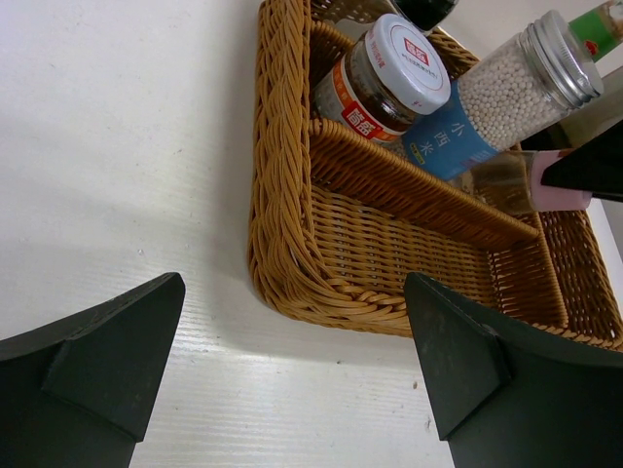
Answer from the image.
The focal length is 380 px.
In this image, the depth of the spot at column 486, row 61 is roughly 0.236 m.
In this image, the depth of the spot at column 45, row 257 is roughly 0.171 m.
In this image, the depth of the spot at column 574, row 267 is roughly 0.411 m.
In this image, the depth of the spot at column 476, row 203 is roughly 0.291 m.
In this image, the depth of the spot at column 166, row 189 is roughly 0.215 m.
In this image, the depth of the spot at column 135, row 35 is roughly 0.239 m.
